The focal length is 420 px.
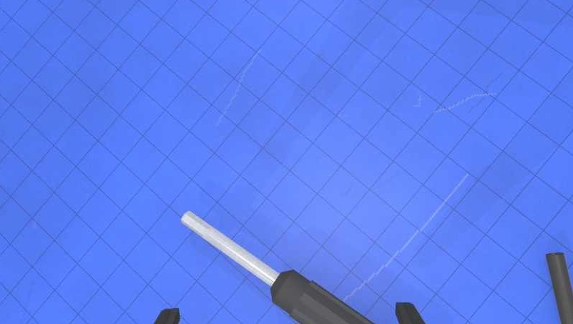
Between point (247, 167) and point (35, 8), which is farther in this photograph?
point (35, 8)

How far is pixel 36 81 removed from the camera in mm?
171

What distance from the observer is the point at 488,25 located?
14.9cm

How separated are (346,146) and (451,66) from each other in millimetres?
47

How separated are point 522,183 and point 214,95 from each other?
114 mm

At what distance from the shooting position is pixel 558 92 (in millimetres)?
143

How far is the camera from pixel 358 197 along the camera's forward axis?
0.15 m

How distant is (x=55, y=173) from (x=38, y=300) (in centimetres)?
4.8

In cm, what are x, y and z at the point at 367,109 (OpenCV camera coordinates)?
(2.9, -1.9, 15.1)

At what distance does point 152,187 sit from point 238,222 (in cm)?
3.6

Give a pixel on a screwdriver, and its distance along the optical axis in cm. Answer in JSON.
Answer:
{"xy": [292, 290], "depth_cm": 13.4}

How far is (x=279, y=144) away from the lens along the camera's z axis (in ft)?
0.51

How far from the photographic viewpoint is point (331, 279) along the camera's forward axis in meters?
0.15

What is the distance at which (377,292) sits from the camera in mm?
143

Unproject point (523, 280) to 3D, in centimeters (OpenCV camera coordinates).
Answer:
(7.9, 3.9, 13.7)

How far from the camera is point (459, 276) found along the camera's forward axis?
140mm

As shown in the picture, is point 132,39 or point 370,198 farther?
point 132,39

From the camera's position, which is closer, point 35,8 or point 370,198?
point 370,198
